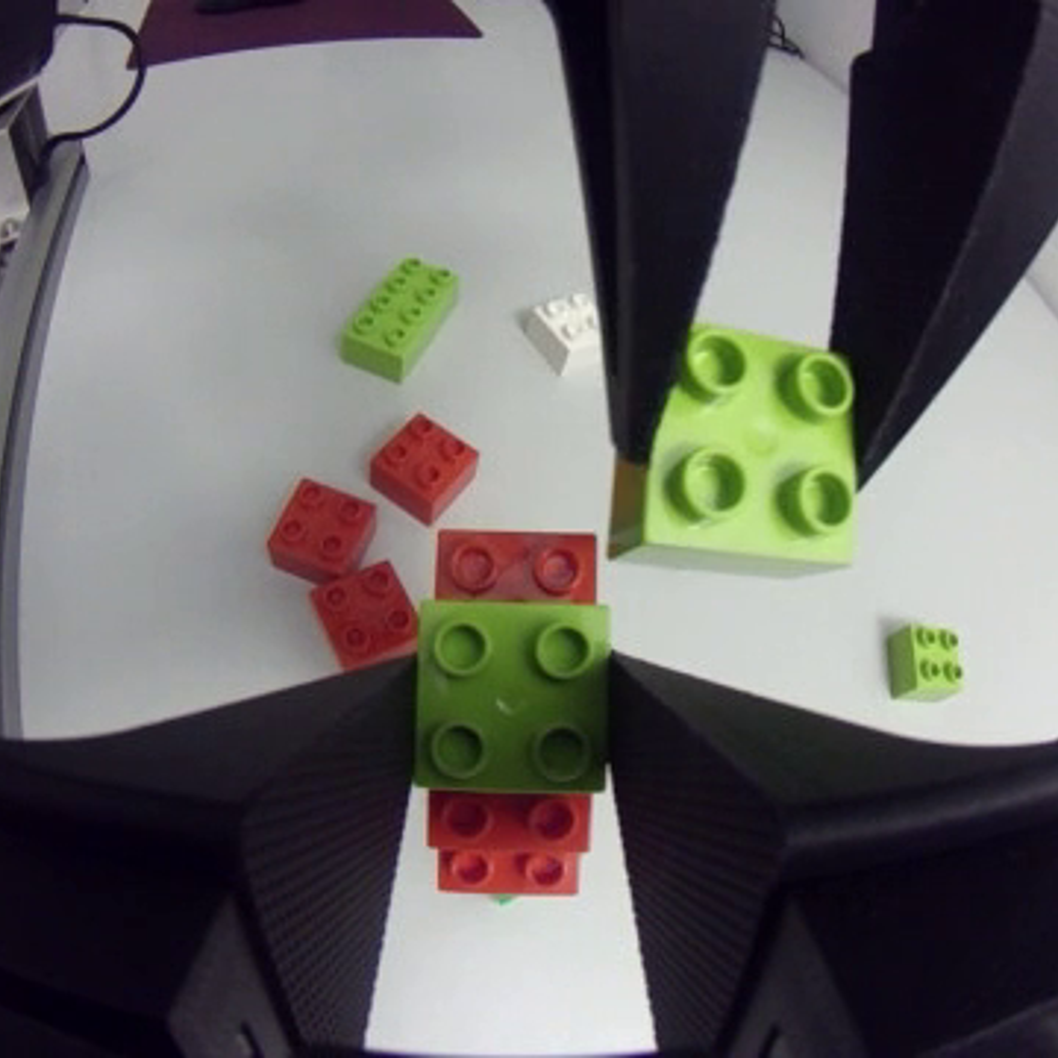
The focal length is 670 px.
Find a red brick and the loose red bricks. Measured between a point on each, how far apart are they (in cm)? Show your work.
Red brick: at (521, 559), depth ≈ 12.8 cm
Loose red bricks: at (365, 615), depth ≈ 22.1 cm
Gap across the image ≈ 6.0 cm
Depth gap = 22.1 - 12.8 = 9.3 cm
Straight-line distance = sqrt(gap across the image^2 + depth gap^2) = sqrt(6.0^2 + 9.3^2) = 11.1 cm
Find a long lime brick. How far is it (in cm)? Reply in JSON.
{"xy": [404, 315], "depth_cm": 29.2}
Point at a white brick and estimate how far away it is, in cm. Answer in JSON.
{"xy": [562, 330], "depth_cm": 31.0}
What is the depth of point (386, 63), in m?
0.49
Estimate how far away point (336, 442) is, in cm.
27.7
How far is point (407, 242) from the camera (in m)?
0.35
